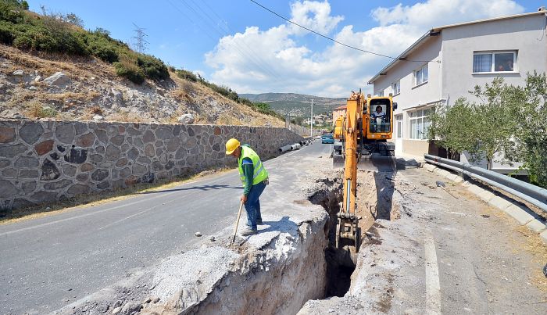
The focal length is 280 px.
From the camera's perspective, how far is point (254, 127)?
16.6 metres

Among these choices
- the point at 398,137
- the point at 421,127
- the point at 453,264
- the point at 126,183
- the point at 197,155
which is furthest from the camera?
the point at 398,137

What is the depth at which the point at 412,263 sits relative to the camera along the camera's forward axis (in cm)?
407

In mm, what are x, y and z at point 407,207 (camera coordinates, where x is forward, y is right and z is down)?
(6797, 3271, 1221)

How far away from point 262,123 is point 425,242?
2106 cm

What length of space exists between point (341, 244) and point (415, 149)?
46.3ft

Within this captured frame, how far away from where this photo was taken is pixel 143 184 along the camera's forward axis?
8.56 meters

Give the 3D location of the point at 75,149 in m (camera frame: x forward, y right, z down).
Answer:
(6.89, -4.90, -0.19)

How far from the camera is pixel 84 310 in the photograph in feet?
8.84

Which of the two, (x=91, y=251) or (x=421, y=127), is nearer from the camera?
(x=91, y=251)

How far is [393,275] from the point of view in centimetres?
380

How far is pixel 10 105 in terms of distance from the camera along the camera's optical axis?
8.59 m

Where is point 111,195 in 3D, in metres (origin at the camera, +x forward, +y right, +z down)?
(7.35, -4.28, 0.99)

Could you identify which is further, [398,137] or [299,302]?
[398,137]

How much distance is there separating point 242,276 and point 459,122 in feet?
32.9

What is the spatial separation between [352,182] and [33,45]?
46.8 ft

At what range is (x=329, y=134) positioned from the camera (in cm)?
3716

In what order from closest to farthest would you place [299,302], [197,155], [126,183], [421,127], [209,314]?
[209,314] < [299,302] < [126,183] < [197,155] < [421,127]

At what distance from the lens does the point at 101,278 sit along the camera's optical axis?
329cm

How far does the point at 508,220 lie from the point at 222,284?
5.94 meters

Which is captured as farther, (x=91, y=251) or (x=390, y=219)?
(x=390, y=219)

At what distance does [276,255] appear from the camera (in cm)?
427

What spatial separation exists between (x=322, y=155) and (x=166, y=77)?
11.5 m
